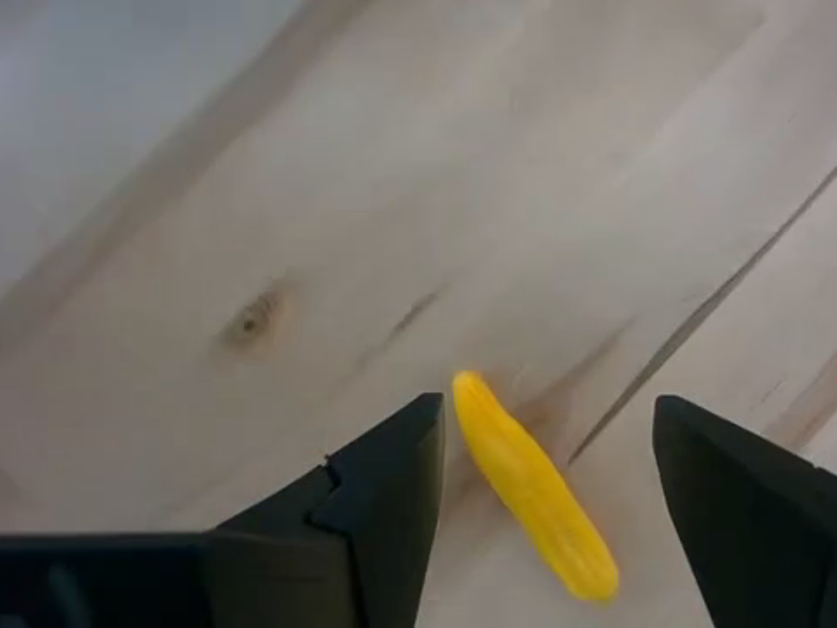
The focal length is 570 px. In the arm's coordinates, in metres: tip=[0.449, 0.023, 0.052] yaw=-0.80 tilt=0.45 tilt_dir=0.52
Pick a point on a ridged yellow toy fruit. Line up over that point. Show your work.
Ridged yellow toy fruit: at (513, 461)
Where the gripper would land: (521, 405)
Error right in the image ≈ -0.003 m
Error up in the image ≈ -0.013 m
Image right, in the arm's axes = (cos(yaw), sin(yaw)) = (cos(-0.80), sin(-0.80)) = (0.697, -0.717)
Image up, in the arm's axes = (-sin(yaw), cos(yaw)) = (0.717, 0.697)
Move = error right · image right + error up · image up = -0.003 · (0.697, -0.717) + (-0.013) · (0.717, 0.697) = (-0.011, -0.007) m
New position = tip + move = (0.449, 0.023) + (-0.011, -0.007) = (0.438, 0.016) m
Length of the move = √((-0.011)² + (-0.007)²) = 0.013 m
Already lined up (within 0.02 m)? 0.013 < 0.02, so yes
